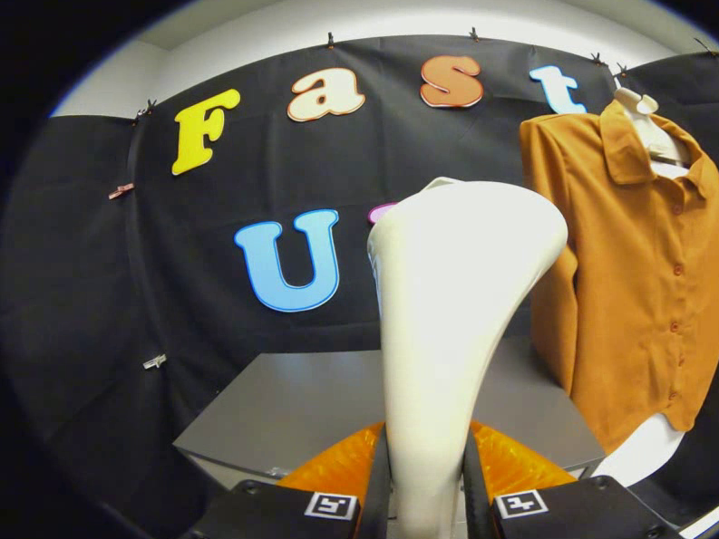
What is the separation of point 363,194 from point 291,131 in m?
0.322

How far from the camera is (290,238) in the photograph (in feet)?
2.764

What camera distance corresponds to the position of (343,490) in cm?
6.9

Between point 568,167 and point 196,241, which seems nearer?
point 568,167

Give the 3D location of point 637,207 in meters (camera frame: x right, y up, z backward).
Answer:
(0.329, 0.102, -0.237)

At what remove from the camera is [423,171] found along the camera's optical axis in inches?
30.45

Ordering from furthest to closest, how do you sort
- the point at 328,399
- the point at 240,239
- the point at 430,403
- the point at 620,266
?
the point at 240,239 > the point at 328,399 > the point at 620,266 > the point at 430,403

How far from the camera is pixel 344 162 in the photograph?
789mm

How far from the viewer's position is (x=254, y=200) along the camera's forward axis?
2.721 feet

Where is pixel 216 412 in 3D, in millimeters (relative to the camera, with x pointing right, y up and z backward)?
(-241, -240, -374)

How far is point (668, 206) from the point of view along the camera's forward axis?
214 millimetres

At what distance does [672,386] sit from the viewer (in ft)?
0.707

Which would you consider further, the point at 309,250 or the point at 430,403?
the point at 309,250

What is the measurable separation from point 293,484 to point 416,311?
8.6 centimetres

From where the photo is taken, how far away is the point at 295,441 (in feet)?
0.987

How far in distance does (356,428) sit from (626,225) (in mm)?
446

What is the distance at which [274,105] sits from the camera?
76.5 centimetres

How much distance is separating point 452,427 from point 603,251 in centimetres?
31.2

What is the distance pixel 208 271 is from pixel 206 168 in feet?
1.247

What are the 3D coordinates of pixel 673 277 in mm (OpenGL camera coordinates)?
(413, 2, -229)

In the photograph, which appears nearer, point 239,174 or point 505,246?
point 505,246

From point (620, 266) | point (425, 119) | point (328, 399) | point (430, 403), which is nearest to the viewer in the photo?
point (430, 403)

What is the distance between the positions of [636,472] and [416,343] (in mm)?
455
